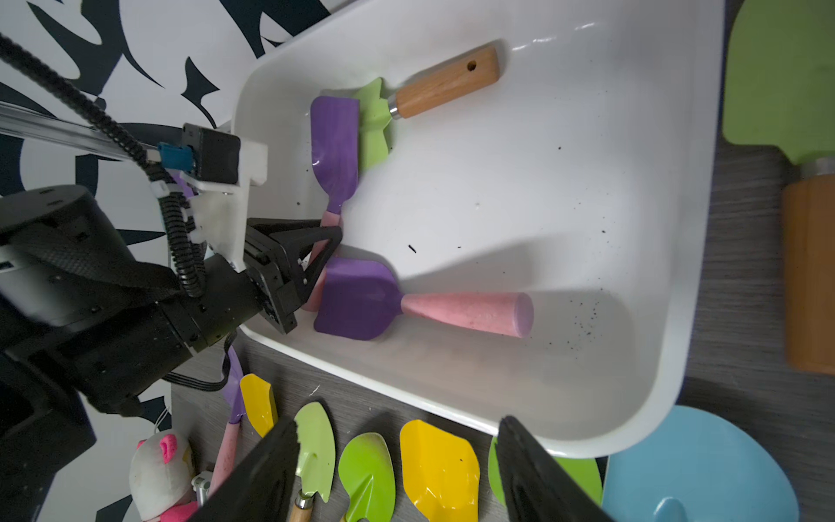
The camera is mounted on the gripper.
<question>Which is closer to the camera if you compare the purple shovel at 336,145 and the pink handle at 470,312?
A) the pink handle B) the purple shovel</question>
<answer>A)</answer>
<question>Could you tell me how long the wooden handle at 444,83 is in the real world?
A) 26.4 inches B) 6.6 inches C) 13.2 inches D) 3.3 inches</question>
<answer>D)</answer>
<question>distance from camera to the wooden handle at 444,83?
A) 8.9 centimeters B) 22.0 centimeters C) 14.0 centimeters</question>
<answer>B)</answer>
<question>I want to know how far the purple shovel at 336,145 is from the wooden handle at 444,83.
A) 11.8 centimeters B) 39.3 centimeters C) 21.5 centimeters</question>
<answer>A)</answer>
